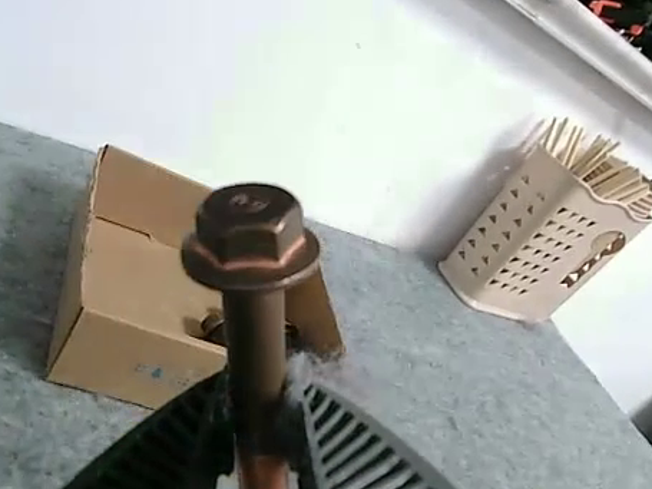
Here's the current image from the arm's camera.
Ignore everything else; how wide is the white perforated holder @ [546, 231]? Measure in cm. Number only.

14.9

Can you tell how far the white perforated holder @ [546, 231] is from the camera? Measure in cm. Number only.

59.4

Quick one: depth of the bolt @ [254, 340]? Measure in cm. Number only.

10.3

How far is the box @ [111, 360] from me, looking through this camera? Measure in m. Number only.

0.299

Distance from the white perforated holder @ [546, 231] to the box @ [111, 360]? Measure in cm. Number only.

44.5

